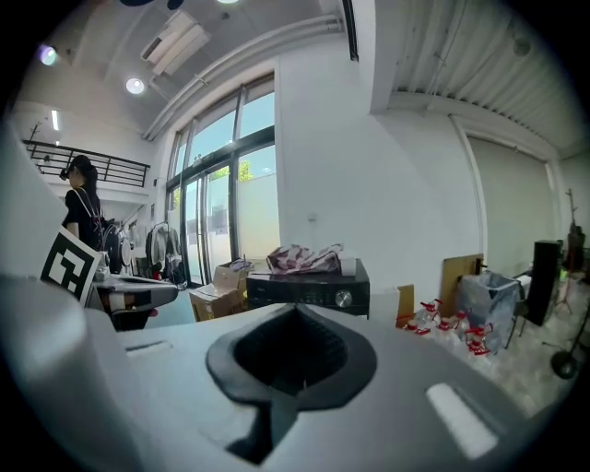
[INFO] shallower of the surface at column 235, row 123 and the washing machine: washing machine
